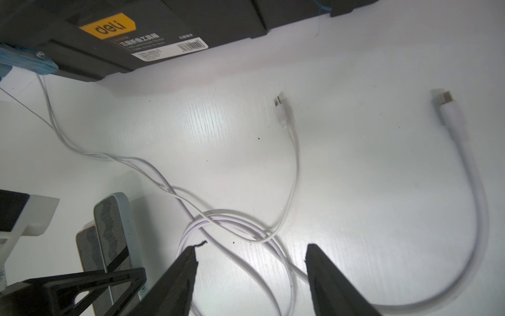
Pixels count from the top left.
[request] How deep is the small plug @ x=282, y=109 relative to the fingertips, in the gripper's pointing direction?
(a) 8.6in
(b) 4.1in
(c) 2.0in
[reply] b
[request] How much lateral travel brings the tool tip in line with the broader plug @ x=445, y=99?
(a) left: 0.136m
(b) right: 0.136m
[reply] b
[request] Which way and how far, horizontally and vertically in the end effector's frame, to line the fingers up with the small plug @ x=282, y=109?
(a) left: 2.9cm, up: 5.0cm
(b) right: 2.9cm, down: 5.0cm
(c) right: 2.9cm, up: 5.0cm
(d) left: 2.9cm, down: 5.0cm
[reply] c
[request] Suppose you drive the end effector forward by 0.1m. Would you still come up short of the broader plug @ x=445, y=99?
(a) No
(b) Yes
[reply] a
